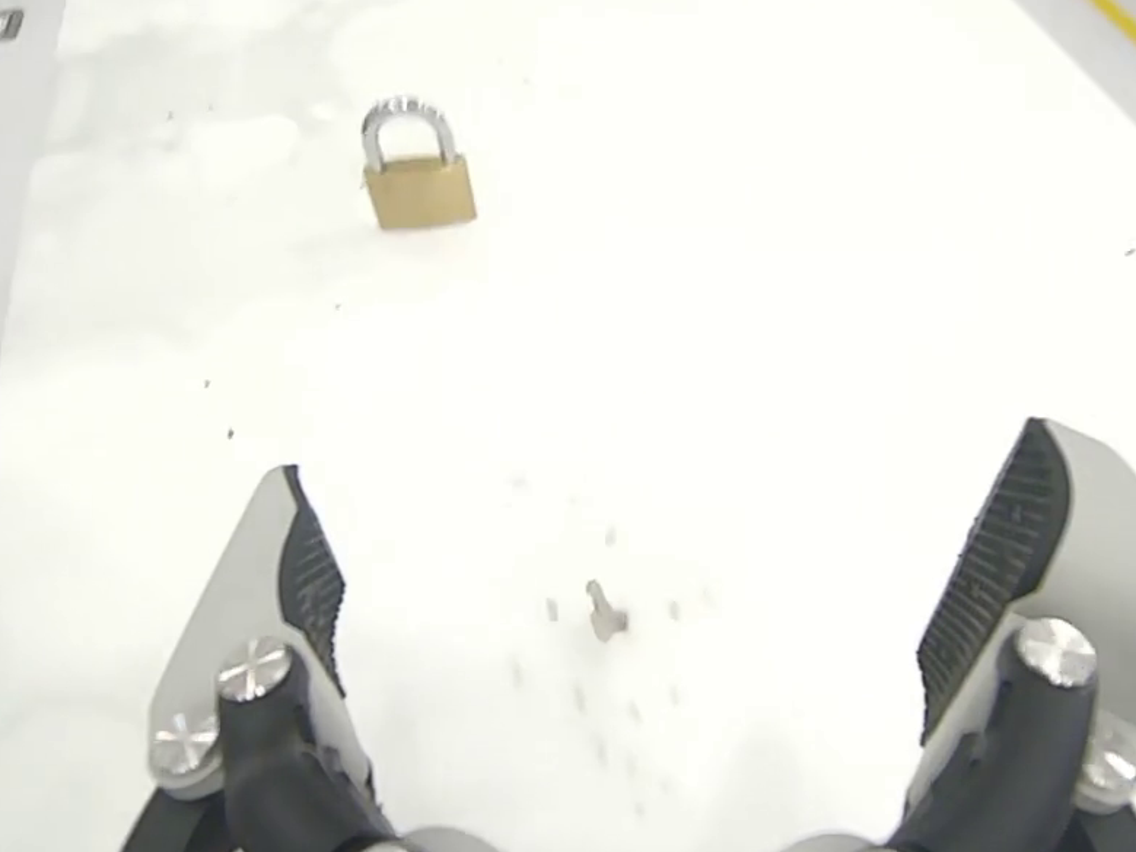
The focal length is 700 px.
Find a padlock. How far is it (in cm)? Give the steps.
Position in the image: (413, 190)
Edge pixels: (365, 172), (458, 154)
Size in the image = √((458 - 365)² + (172 - 154)²) = 95 px
True size ≈ 4.2 cm
Distance from the camera = focal length · true size / size in the image = 700 · 4.2 / 95 = 30.9 cm
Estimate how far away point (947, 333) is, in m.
0.30
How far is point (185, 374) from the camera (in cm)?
28.9
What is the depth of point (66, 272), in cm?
32.1
